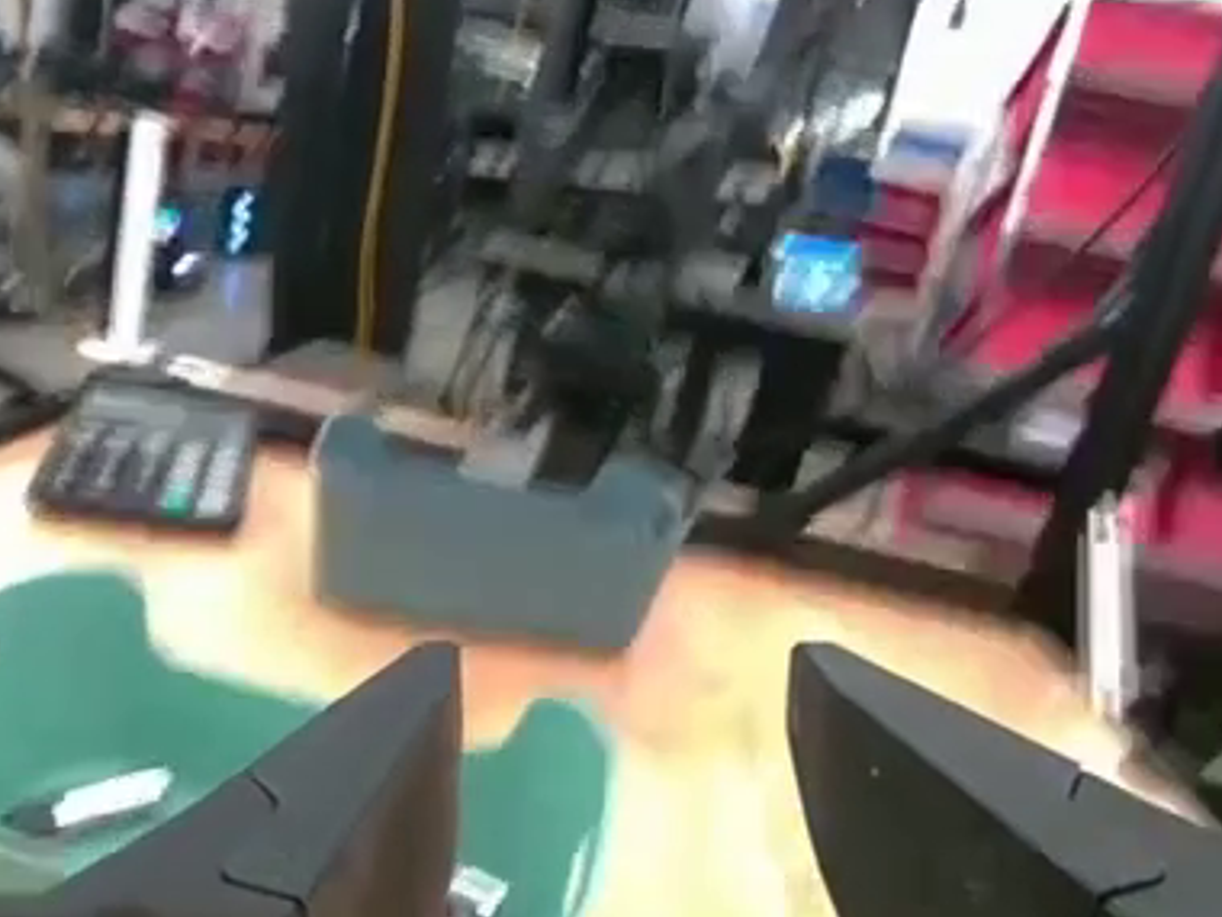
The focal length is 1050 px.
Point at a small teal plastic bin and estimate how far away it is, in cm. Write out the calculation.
Position in the image: (451, 551)
Opposite edges: (318, 508), (670, 564)
Apparent size = sqrt((670 - 318)^2 + (564 - 508)^2) = 356 px
True size: about 18.3 cm
Depth = focal length * true size / apparent size = 1050 * 18.3 / 356 = 54.0 cm
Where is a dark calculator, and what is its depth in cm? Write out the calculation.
Position in the image: (152, 452)
Opposite edges: (55, 438), (253, 461)
Apparent size = sqrt((253 - 55)^2 + (461 - 438)^2) = 199 px
True size: about 11.9 cm
Depth = focal length * true size / apparent size = 1050 * 11.9 / 199 = 62.8 cm
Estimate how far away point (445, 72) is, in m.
4.08
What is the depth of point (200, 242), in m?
5.26
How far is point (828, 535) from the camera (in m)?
0.79
